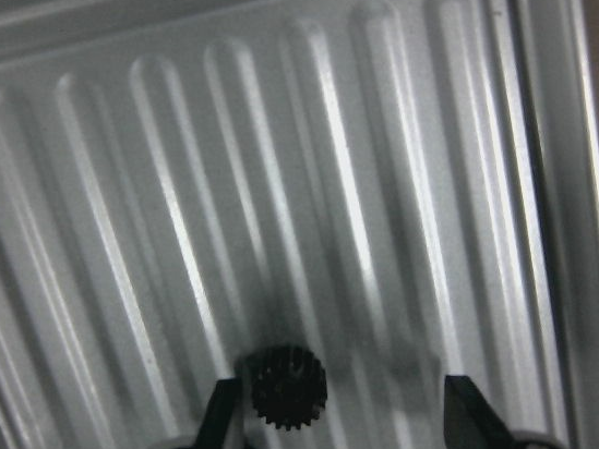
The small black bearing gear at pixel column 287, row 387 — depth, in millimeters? 146
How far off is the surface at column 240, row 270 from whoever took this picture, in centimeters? 14.7
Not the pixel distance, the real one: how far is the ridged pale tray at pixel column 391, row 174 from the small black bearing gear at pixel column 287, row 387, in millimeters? 67
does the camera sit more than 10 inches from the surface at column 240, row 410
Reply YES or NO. NO
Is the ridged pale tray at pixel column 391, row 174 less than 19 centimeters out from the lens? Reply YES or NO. YES
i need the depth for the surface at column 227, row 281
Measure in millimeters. 148
